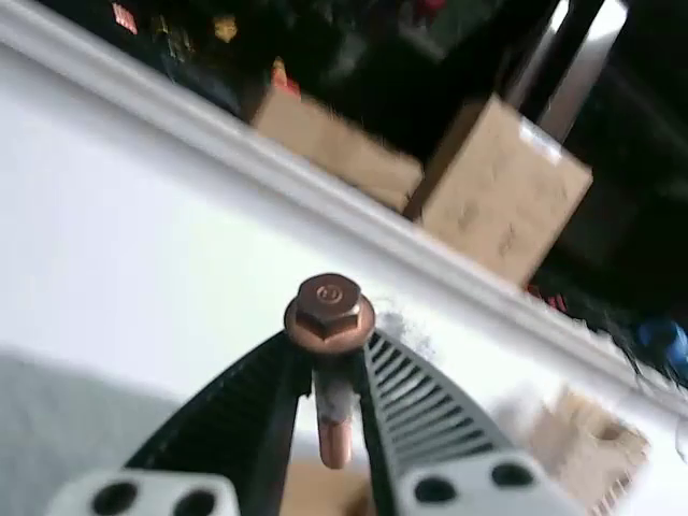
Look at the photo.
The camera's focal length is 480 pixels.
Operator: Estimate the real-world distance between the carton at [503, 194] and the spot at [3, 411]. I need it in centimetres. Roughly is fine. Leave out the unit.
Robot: 56
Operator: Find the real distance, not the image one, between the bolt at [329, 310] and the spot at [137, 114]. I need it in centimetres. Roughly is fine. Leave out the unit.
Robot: 37
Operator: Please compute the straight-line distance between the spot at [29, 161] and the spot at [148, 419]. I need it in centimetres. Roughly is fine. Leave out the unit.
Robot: 24
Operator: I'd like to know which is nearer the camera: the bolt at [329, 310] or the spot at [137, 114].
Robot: bolt at [329, 310]
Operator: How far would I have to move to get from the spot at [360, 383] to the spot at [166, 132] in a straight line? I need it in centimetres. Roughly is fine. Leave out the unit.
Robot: 38
